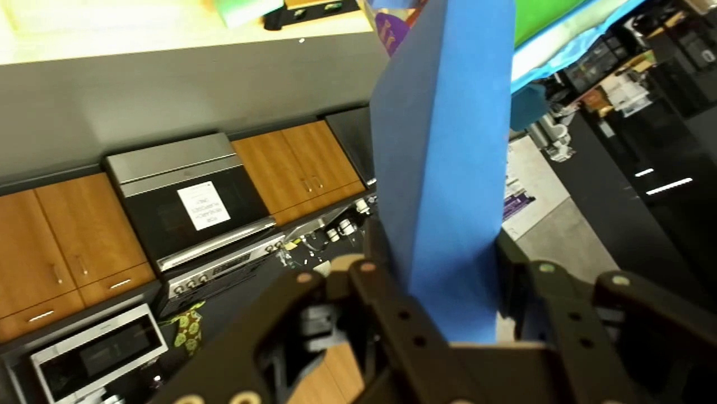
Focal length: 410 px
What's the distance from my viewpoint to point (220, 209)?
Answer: 2.82 m
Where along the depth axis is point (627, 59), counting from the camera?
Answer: 5.77 m
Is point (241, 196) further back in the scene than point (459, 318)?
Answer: Yep
